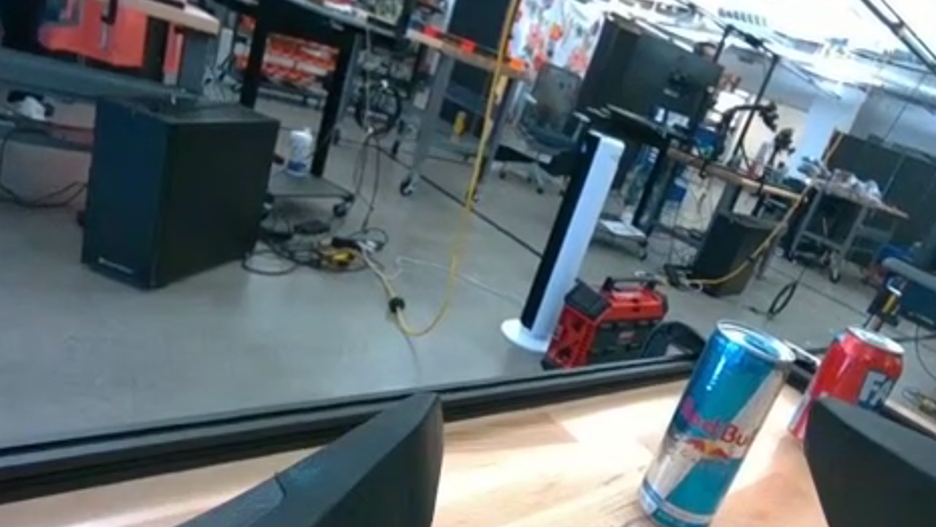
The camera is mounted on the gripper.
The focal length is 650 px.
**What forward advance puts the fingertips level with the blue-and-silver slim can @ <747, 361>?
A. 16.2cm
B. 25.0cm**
B.

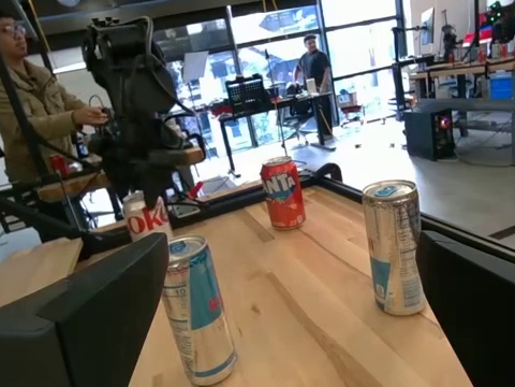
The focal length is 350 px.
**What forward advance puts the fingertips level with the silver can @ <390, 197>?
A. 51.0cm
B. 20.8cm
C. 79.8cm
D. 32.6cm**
B.

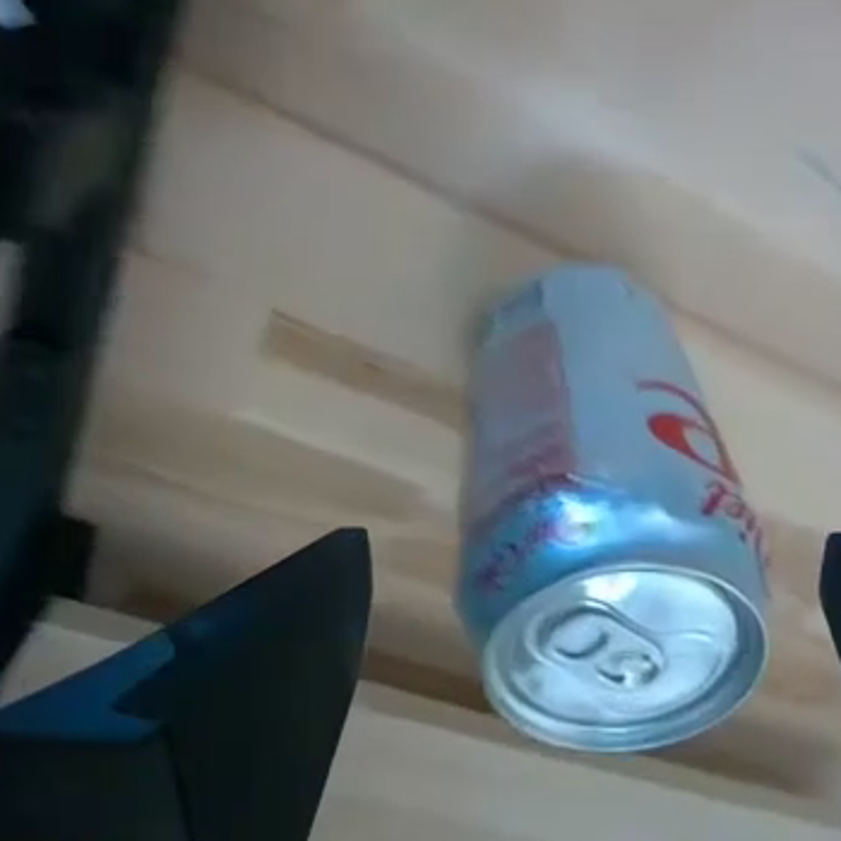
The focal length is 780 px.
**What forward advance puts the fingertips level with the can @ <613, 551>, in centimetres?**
2.3cm

